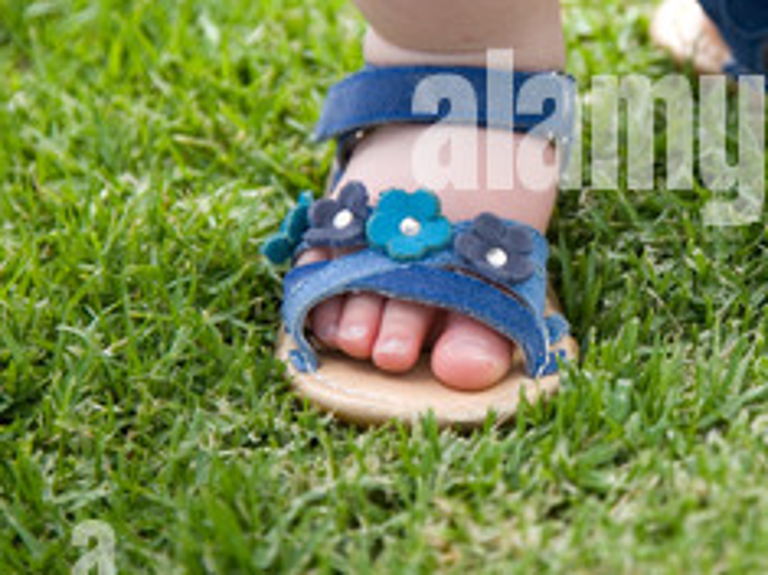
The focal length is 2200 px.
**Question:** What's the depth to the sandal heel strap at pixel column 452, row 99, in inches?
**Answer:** 19.4 in

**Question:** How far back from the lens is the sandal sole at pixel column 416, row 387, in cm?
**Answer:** 47.6 cm

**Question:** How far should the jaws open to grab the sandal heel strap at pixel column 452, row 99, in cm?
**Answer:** 1.2 cm

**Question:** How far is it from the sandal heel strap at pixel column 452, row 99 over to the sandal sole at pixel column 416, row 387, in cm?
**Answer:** 6.5 cm

